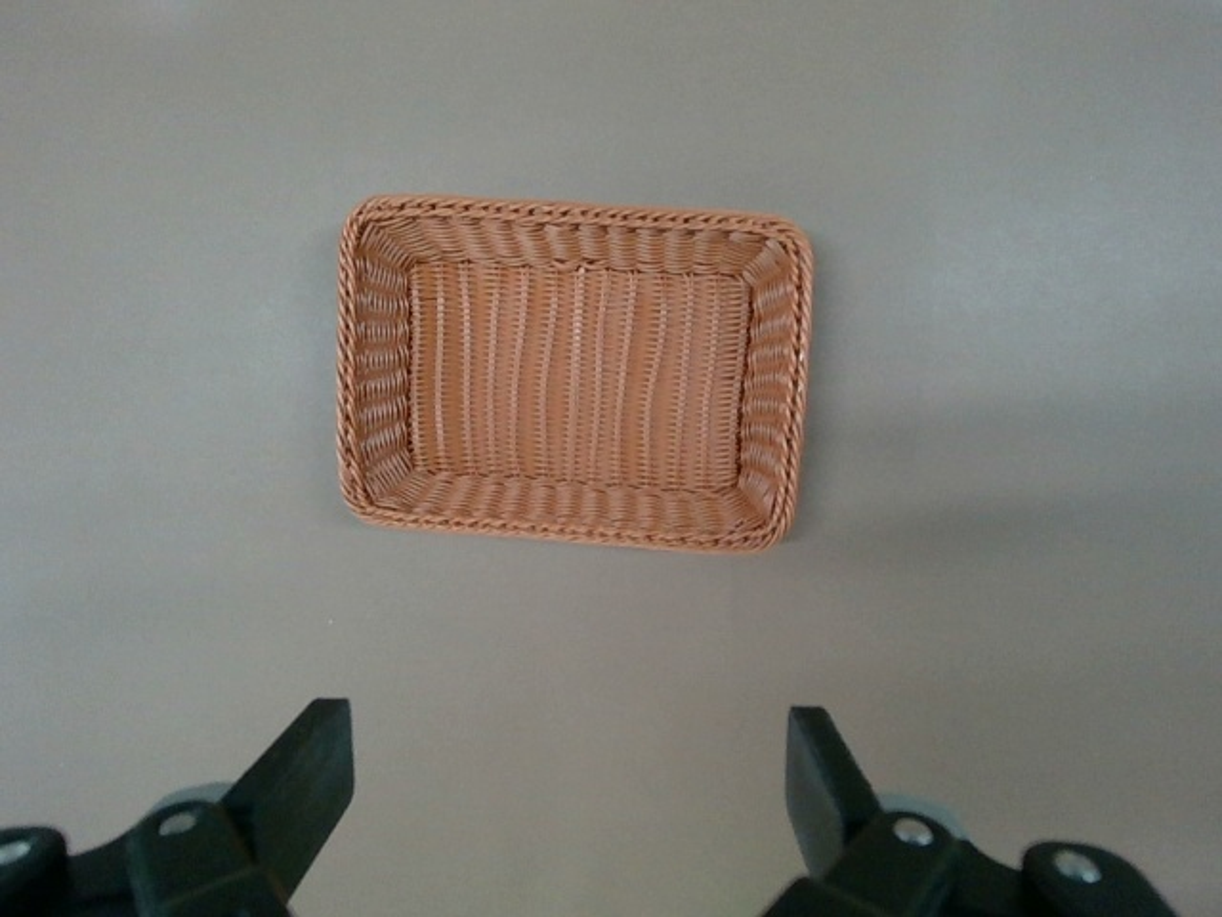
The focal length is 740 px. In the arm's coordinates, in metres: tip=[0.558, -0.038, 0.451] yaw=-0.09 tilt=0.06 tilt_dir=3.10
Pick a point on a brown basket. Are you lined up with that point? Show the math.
Brown basket: pixel (575, 526)
Where the gripper would land: (635, 493)
Error right in the picture ≈ -0.044 m
Error up in the picture ≈ -0.019 m
Picture right, in the arm's axes = (cos(yaw), sin(yaw)) = (cos(-0.09), sin(-0.09)) = (0.996, -0.090)
Picture up, in the arm's axes = (-sin(yaw), cos(yaw)) = (0.090, 0.996)
Move = error right × picture right + error up × picture up = -0.044 × (0.996, -0.090) + (-0.019) × (0.090, 0.996) = (-0.046, -0.015) m
Goal = tip + move = (0.558, -0.038) + (-0.046, -0.015) = (0.512, -0.053) m
Length of the move = √((-0.046)² + (-0.015)²) = 0.048 m
Lined up (within 0.02 m)? 0.048 ≥ 0.02, so no
